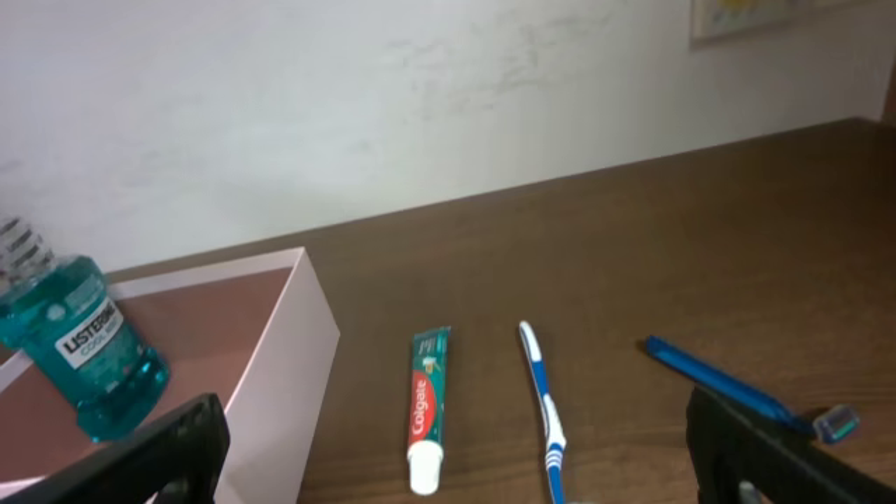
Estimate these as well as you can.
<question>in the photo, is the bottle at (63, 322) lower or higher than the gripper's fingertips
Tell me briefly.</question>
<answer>In the photo, the bottle at (63, 322) appears higher than the gripper's fingertips.</answer>
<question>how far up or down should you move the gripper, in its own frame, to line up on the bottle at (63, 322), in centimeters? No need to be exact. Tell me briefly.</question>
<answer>Shift 10 cm down.</answer>
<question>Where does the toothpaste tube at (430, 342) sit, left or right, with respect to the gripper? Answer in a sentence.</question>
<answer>The toothpaste tube at (430, 342) is positioned to the gripper's left.</answer>
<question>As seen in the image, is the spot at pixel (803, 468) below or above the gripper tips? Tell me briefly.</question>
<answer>In the image, the spot at pixel (803, 468) is below the gripper tips.</answer>
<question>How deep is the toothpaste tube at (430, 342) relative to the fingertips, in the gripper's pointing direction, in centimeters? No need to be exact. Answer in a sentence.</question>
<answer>The approach depth from the fingertips to the toothpaste tube at (430, 342) is about 22 cm.</answer>
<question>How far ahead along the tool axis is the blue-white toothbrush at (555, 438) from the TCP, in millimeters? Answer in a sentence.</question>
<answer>Along the gripper's pointing direction, the blue-white toothbrush at (555, 438) lies ahead of the fingertips by 121 mm.</answer>
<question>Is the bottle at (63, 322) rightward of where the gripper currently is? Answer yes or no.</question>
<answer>No</answer>
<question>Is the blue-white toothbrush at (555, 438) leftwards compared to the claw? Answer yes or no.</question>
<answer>No</answer>
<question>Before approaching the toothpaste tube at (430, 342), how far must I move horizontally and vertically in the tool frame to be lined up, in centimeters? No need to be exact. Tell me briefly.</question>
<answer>Shift 1 cm left and 14 cm down.</answer>
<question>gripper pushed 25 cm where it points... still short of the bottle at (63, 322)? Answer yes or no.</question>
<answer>No</answer>
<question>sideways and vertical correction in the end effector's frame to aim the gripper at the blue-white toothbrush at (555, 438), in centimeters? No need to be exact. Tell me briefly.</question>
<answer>It's 6 cm right and 14 cm down.</answer>
